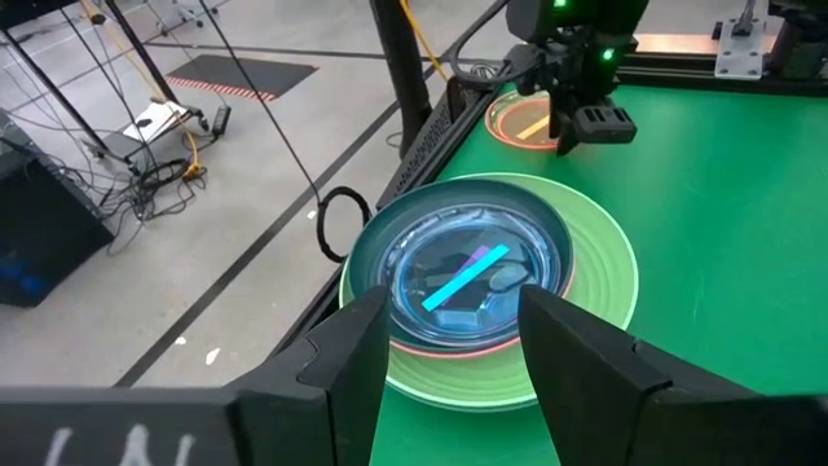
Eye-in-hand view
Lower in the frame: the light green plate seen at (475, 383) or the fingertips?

the light green plate seen at (475, 383)

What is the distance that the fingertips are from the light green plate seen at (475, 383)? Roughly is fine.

approximately 21 centimetres

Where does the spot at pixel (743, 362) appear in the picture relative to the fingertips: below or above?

below

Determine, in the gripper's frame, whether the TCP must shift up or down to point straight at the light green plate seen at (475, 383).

down

